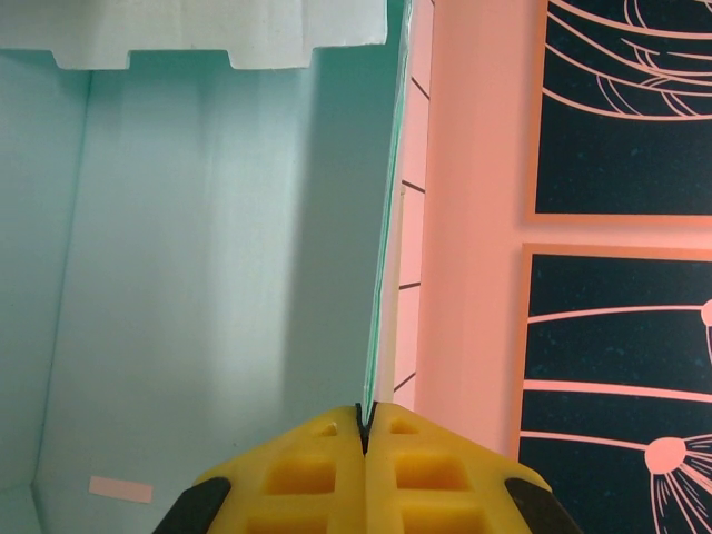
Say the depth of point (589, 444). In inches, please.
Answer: 18.0 in
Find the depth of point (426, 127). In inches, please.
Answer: 18.4 in
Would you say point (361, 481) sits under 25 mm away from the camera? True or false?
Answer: False
